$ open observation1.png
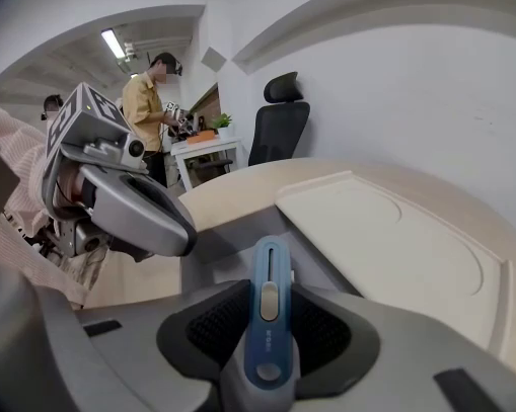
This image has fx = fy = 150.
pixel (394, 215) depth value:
0.139 metres
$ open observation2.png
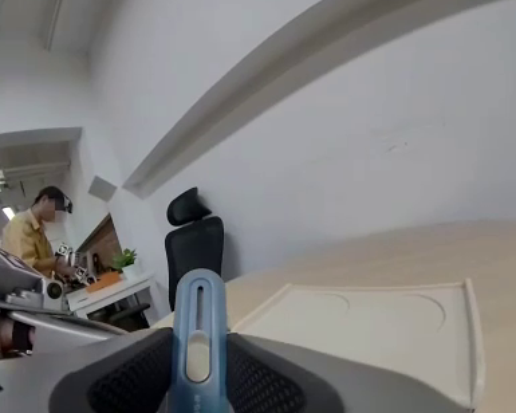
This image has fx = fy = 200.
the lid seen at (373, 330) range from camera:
0.184 metres
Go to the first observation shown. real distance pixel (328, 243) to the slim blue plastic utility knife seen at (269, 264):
0.058 metres
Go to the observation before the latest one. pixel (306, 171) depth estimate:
0.493 metres
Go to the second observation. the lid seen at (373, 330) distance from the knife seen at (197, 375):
0.185 metres
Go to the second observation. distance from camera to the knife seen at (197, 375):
0.082 metres
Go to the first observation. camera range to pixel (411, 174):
0.401 metres
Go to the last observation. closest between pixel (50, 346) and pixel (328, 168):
Pixel (50, 346)
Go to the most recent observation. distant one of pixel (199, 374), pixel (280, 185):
Pixel (280, 185)
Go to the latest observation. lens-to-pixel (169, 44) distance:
0.822 metres
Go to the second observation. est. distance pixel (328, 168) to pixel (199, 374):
0.773 metres
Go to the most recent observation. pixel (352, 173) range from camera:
0.722 metres
